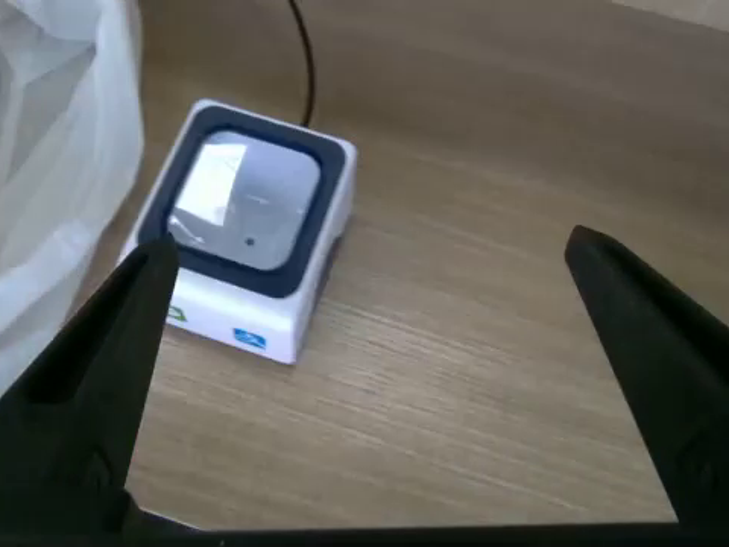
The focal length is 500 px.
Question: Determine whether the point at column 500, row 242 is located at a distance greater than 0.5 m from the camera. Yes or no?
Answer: No.

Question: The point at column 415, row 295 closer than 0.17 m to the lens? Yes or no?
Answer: No.

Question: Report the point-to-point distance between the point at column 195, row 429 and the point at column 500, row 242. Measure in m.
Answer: 0.226

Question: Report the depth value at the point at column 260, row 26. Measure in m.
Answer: 0.405

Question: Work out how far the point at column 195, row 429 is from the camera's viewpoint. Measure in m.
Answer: 0.268

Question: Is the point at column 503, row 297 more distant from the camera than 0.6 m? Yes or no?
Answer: No.

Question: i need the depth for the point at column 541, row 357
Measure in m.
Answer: 0.310

